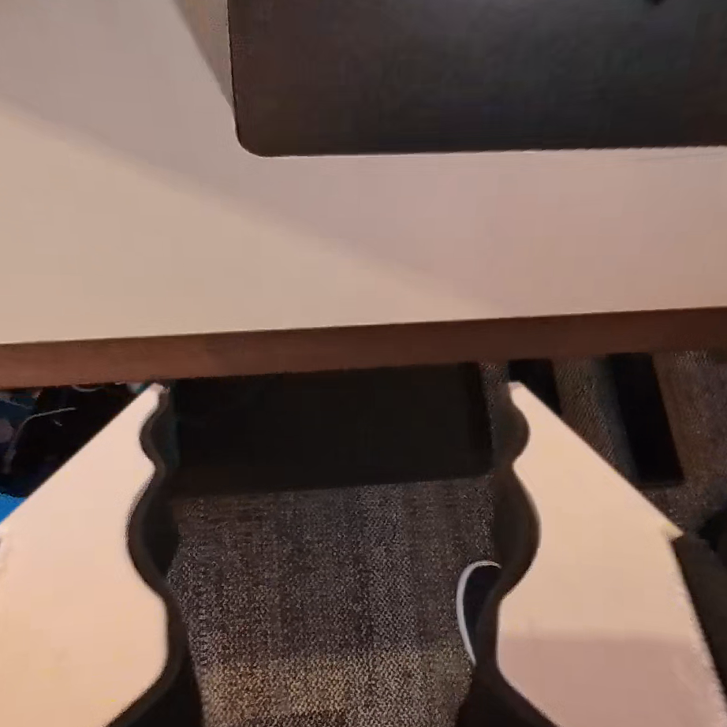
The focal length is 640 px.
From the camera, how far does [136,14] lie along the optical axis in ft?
0.79

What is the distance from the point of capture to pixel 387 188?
0.22m

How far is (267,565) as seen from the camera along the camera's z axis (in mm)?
916

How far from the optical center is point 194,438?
3.203 feet

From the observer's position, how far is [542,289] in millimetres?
211

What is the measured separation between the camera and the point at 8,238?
0.20 meters

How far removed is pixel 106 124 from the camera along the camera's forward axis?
8.66 inches

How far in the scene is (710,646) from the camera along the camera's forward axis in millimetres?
71

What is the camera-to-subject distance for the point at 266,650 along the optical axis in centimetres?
86.2
